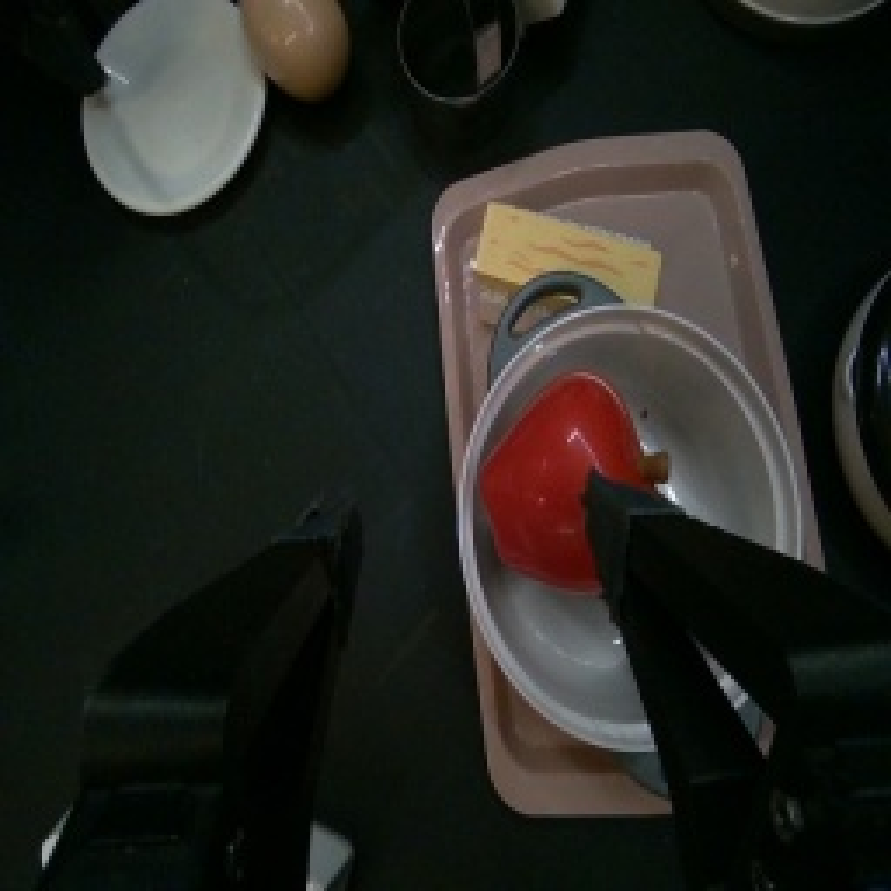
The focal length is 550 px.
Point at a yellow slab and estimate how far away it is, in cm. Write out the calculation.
Location: (569, 252)
Edge pixels: (479, 242), (655, 286)
Size in the image = √((655 - 479)² + (286 - 242)²) = 181 px
Actual size ≈ 7.5 cm
Distance from the camera = focal length · actual size / size in the image = 550 · 7.5 / 181 = 22.8 cm
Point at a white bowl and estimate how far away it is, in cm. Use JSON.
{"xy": [715, 454], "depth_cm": 21.6}
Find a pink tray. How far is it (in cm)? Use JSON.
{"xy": [701, 252], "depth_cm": 26.5}
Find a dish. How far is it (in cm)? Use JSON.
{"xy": [175, 106], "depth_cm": 31.0}
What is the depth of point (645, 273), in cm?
22.9
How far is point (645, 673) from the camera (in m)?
0.12
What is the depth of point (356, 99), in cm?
30.4
